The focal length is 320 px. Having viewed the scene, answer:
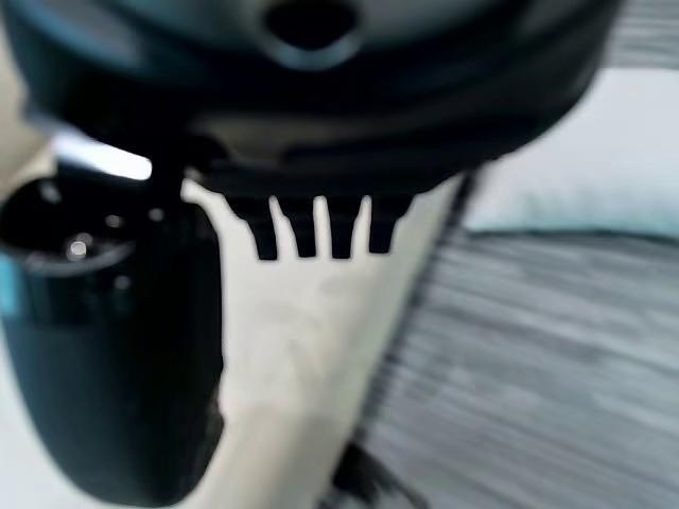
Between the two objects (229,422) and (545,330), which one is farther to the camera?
(545,330)

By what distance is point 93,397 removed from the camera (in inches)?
2.99

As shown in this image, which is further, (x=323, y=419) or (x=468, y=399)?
(x=468, y=399)

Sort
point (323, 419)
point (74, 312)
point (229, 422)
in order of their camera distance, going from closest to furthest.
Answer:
point (74, 312)
point (229, 422)
point (323, 419)

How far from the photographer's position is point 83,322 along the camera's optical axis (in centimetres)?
6.7

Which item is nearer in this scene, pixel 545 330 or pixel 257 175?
pixel 257 175

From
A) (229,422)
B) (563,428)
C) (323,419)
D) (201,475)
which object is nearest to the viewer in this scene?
(201,475)

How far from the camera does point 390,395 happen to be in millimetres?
594

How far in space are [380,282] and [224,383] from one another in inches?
8.38

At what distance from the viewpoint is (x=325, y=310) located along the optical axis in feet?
1.036

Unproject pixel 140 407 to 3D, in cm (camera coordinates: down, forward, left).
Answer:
(3.6, 8.2, 5.1)

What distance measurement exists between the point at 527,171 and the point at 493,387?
0.397m

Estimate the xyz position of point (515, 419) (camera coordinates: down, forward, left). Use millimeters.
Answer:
(255, 532, -292)

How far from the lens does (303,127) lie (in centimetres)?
5.6

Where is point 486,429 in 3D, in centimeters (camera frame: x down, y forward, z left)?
(27.5, 53.6, -24.7)

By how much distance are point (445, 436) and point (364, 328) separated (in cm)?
29.9

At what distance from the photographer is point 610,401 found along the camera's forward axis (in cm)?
50.4

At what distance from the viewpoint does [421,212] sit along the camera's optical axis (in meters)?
0.505

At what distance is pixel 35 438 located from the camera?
28.7 centimetres

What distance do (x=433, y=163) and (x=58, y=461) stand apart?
0.127 m

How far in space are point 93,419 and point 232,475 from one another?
0.234 metres

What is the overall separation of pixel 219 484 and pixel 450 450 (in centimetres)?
41.5

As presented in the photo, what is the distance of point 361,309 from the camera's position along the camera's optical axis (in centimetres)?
37.1
